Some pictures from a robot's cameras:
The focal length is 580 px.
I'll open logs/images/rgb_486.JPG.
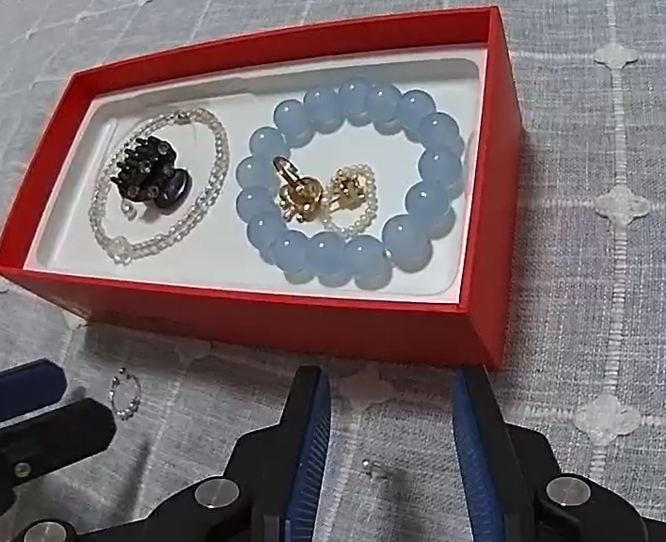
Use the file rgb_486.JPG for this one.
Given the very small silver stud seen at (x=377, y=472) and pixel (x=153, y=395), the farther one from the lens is pixel (x=153, y=395).
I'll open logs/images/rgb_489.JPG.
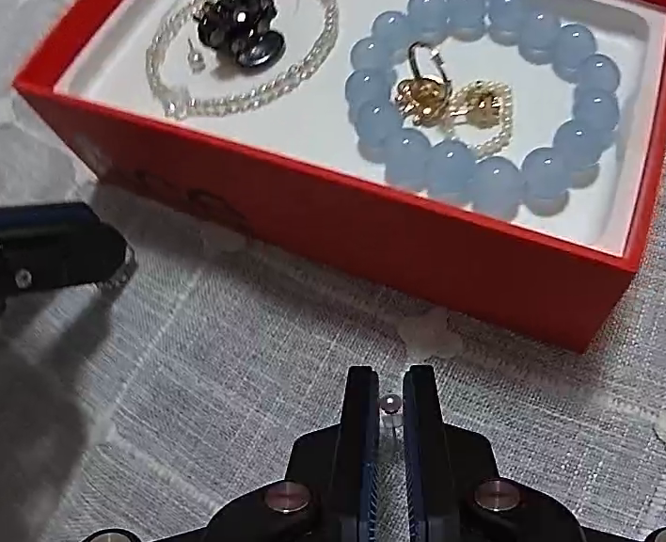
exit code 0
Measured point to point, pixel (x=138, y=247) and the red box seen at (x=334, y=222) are 8 centimeters apart.
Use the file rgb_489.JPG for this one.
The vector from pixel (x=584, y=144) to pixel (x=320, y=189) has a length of 6 centimeters.
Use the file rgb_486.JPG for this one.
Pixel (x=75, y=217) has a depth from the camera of 22 centimeters.
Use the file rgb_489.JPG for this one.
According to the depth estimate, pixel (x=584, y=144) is 12 centimeters from the camera.
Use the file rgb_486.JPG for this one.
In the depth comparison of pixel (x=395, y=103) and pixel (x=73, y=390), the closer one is pixel (x=395, y=103).
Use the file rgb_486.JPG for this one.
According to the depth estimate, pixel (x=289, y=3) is 28 centimeters from the camera.
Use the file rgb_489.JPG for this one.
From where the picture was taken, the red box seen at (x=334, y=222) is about 14 centimeters away.
